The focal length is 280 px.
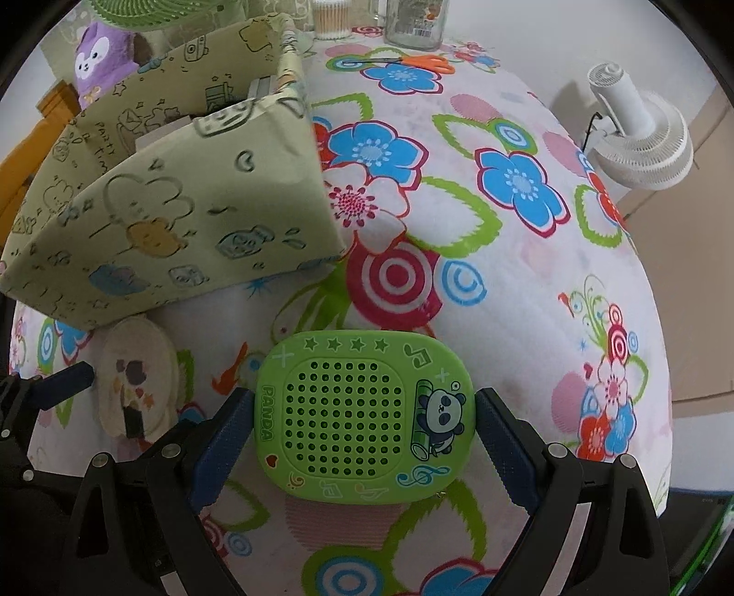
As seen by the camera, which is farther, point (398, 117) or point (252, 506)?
point (398, 117)

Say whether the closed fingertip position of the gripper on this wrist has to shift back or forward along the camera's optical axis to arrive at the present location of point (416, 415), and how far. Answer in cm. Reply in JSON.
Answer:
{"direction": "back", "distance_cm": 2.6}

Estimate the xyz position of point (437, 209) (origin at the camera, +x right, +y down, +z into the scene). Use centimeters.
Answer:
(4.4, -6.3, 16.0)

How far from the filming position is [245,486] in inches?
4.54

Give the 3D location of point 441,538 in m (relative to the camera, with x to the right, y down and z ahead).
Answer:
(0.040, 0.117, 0.108)

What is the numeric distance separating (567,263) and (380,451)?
165 mm

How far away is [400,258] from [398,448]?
9.6 centimetres

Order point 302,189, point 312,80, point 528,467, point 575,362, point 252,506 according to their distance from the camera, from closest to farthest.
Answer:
point 528,467, point 302,189, point 252,506, point 575,362, point 312,80

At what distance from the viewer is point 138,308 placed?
12.3 centimetres

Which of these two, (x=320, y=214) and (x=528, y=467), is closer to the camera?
(x=528, y=467)

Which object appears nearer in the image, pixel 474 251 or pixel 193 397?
pixel 193 397

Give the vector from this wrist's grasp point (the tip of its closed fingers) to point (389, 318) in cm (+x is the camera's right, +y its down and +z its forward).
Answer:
(1.1, -3.4, 1.2)

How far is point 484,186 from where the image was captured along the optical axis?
0.547 feet

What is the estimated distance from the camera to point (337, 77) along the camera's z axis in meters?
0.209

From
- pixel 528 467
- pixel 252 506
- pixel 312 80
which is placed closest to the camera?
pixel 528 467

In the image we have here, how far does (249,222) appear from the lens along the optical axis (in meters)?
0.091

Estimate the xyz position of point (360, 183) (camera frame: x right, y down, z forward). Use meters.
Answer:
(-0.003, -0.082, 0.165)

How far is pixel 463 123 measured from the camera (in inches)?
7.41

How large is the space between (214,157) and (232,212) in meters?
0.024

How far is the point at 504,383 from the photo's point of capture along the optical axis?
0.131 metres

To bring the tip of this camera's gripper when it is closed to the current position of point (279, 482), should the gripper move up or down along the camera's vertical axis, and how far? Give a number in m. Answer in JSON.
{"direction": "down", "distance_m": 0.032}

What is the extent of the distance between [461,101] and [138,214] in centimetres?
27.1

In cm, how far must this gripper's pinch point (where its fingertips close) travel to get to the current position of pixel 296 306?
5.6

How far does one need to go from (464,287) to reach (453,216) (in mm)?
47

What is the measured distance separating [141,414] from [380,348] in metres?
0.133

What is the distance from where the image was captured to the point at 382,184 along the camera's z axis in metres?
0.165

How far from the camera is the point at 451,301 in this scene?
0.143 metres
